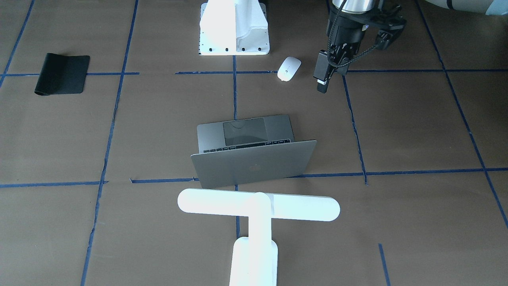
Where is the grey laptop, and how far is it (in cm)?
(236, 152), 65.2 cm
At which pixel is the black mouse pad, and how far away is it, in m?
(60, 74), 0.959 m
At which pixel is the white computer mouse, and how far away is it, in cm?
(289, 67), 98.6 cm
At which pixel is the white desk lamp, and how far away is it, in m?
(254, 260), 0.422 m
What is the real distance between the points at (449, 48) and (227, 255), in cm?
113.5
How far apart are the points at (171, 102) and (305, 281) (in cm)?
68.8
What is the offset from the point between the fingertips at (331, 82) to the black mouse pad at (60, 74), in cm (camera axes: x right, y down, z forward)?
-85.9, -10.3, 32.8
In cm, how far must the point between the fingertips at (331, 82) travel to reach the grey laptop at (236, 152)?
27.4
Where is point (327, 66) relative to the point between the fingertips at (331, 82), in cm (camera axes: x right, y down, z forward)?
-3.6, -0.8, -10.1
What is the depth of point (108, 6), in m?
1.10
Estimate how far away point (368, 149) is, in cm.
89.3
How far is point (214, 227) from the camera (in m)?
0.78
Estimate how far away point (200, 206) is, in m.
0.46
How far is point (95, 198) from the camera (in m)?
0.79
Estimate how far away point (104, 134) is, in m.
0.88
